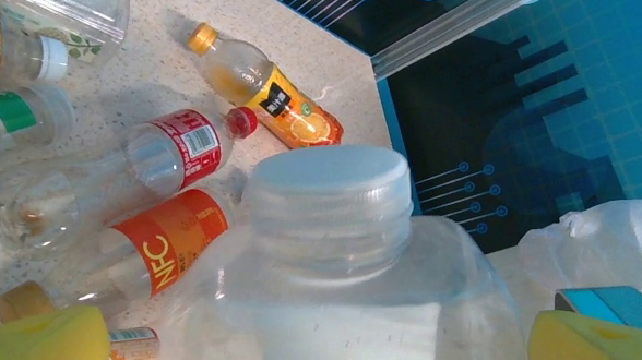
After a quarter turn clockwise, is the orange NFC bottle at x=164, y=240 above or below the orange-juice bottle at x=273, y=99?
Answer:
above
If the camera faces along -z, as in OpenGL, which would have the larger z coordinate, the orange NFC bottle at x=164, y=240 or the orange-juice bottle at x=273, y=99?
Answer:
the orange NFC bottle
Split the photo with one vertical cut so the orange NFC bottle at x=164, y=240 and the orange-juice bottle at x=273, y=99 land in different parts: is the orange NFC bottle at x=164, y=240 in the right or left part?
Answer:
left
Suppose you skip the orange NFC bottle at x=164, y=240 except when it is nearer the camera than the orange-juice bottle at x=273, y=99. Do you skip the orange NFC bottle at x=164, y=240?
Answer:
no
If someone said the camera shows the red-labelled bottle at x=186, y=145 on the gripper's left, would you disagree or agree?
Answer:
agree
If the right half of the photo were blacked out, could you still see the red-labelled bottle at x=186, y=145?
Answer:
yes
